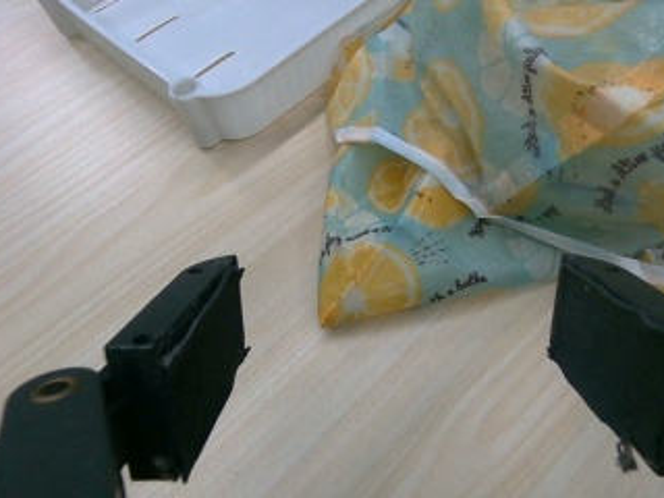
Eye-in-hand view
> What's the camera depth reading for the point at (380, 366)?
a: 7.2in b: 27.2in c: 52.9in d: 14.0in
a
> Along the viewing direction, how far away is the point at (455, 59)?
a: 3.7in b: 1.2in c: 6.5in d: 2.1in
c
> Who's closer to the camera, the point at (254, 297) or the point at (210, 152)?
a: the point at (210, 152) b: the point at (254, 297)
b
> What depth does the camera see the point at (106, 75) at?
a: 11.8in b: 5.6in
a
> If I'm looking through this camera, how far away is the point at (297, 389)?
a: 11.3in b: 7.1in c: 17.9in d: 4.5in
b
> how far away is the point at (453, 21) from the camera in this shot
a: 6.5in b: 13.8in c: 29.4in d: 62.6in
a
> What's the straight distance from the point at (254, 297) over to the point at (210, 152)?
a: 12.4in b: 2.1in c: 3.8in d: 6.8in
c
